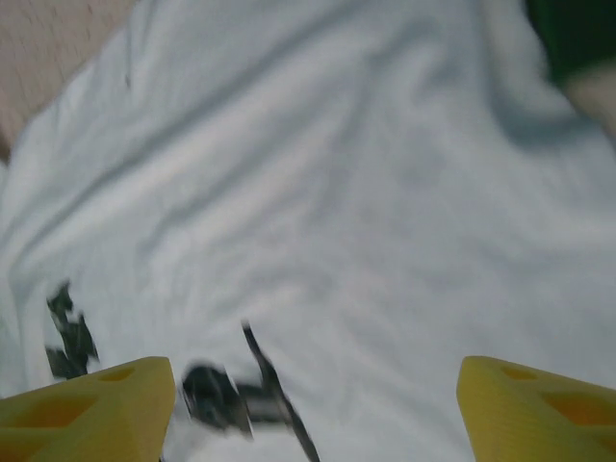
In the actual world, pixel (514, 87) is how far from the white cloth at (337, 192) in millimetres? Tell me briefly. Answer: About 87 millimetres, straight-line.
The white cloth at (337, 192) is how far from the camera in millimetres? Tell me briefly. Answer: The camera is 190 millimetres from the white cloth at (337, 192).
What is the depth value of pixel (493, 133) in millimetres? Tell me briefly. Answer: Somewhere near 151 millimetres.
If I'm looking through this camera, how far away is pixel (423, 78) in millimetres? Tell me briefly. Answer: Pixel (423, 78) sits about 157 millimetres away.
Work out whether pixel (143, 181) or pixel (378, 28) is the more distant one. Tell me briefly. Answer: Pixel (143, 181), by depth.
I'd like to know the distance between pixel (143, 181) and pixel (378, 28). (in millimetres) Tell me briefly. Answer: Straight line: 177 millimetres.
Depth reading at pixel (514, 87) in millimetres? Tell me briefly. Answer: Close to 143 millimetres.
